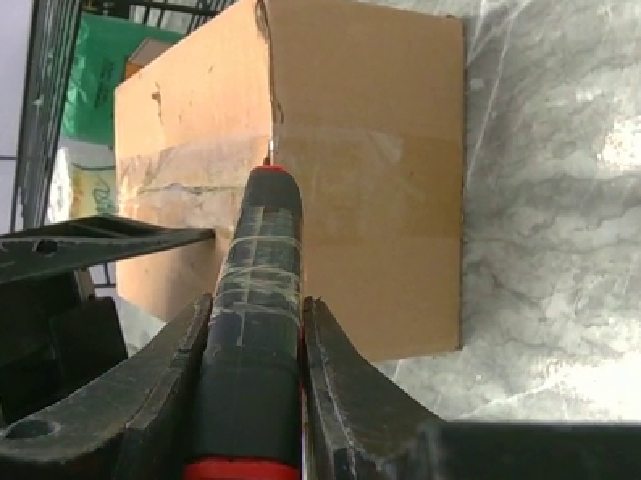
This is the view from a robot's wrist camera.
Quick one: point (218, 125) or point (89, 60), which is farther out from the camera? Looking at point (89, 60) and point (218, 125), the one further back is point (89, 60).
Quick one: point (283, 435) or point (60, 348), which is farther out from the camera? Looking at point (60, 348) and point (283, 435), the one further back is point (60, 348).
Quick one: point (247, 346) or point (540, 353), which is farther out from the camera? Looking at point (540, 353) and point (247, 346), the one further back is point (540, 353).
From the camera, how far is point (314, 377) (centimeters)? The estimated depth of point (314, 377) from the camera is 10.2cm.
